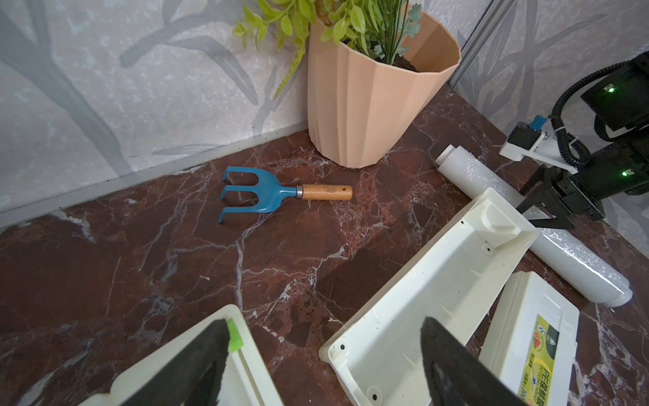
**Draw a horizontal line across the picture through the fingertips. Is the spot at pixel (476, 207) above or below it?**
above

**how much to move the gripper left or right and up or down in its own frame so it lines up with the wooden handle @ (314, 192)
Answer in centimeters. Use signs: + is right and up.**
-1.3, -5.4

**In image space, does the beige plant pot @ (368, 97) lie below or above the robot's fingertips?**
above

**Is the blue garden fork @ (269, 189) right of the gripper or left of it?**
left

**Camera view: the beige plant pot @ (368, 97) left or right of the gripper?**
right

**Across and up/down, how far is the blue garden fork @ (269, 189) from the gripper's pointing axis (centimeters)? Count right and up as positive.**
-7.8, -4.5

